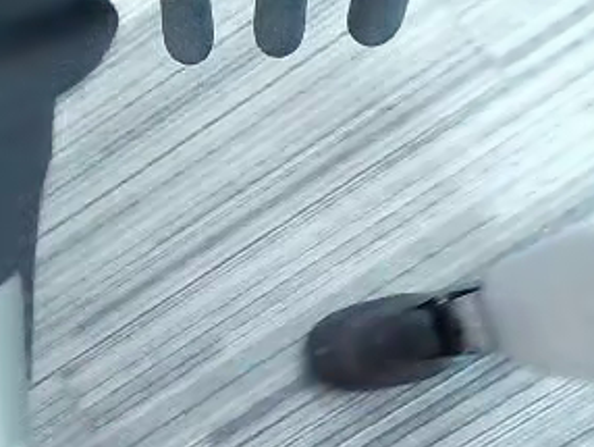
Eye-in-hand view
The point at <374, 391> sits 0.53 meters from the camera.
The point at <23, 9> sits 0.05 meters from the camera.
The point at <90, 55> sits 0.06 meters from the camera.
